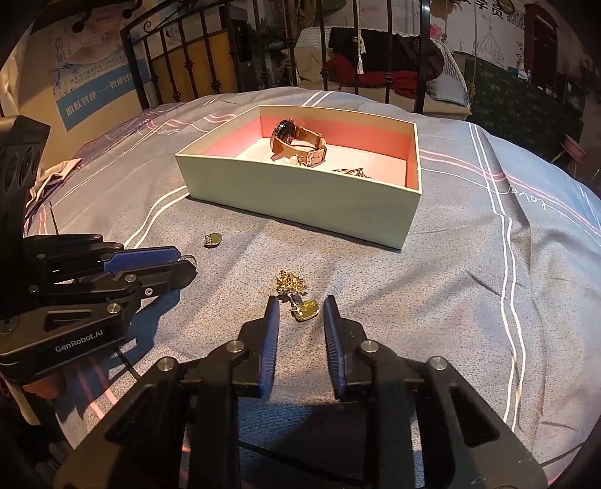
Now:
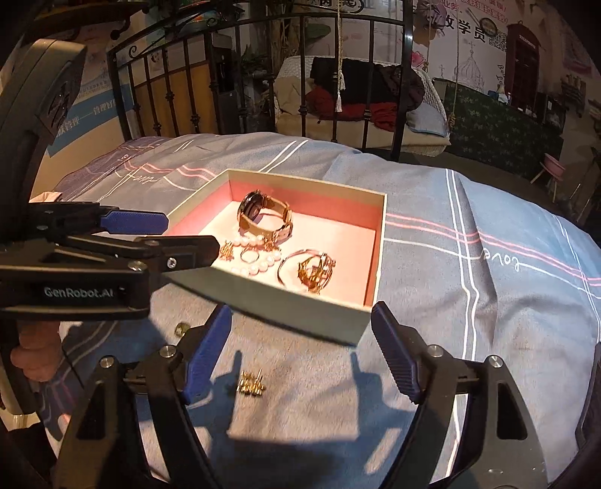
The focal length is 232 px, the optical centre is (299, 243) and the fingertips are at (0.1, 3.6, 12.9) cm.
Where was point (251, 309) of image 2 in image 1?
[288, 216]
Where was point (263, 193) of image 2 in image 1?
[295, 123]
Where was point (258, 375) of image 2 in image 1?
[297, 275]
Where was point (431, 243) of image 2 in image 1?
[460, 174]
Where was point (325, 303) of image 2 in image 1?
[368, 184]
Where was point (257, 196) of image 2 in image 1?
[289, 123]
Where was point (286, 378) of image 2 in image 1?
[329, 279]
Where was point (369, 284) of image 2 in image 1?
[408, 182]
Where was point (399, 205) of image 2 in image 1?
[427, 143]
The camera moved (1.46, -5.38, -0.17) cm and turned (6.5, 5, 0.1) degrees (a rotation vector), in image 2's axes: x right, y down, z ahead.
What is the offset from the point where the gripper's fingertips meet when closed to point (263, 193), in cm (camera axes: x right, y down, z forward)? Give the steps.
Match in image 1: (295, 123)
Lens distortion: too large to triangulate
Estimated depth: about 28.1 cm
Right of the camera: about -4.5 cm
Down from the camera: about -6.2 cm
Offset = (right, down, depth) - fingertips = (-4.5, -6.2, 28.1) - (0.1, 3.6, 12.9) = (-4.6, -9.8, 15.2) cm
Is that point where the fingertips would close? no
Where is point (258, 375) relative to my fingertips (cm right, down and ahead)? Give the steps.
Match in image 1: (297, 275)
Lens distortion: too large to triangulate
Estimated depth: about 13.7 cm
Right of the camera: about -2.8 cm
Down from the camera: about 9.0 cm
Offset = (right, down, depth) - fingertips = (-2.8, 9.0, 13.7) - (0.1, 3.6, 12.9) = (-2.9, 5.4, 0.8) cm
Is that point where the fingertips would close? no
